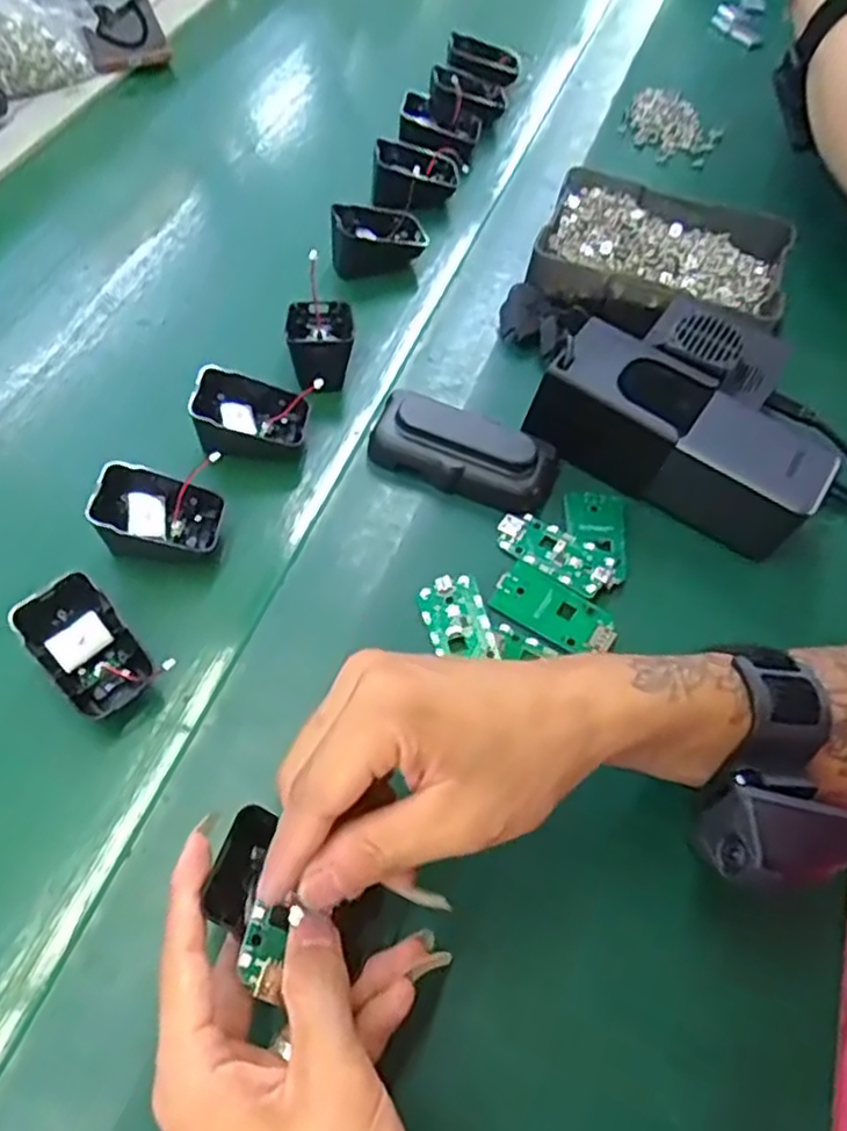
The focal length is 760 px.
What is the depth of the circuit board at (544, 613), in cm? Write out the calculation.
Edge pixels: (497, 581), (610, 649)
Real span ≈ 7.0 cm
Apparent span = √((610 − 497)² + (649 − 581)²) = 132 px
Distance from the camera = focal length × real span / apparent span = 760 × 7.0 / 132 = 40.3 cm
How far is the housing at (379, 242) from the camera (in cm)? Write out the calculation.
Edge pixels: (331, 242), (428, 242)
Real span ≈ 7.3 cm
Apparent span = 428 − 331 = 97 px
Distance from the camera = focal length × real span / apparent span = 760 × 7.3 / 97 = 57.2 cm
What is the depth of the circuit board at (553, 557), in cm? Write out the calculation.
Edge pixels: (500, 520), (620, 586)
Real span ≈ 7.6 cm
Apparent span = √((620 − 500)² + (586 − 520)²) = 137 px
Distance from the camera = focal length × real span / apparent span = 760 × 7.6 / 137 = 42.2 cm
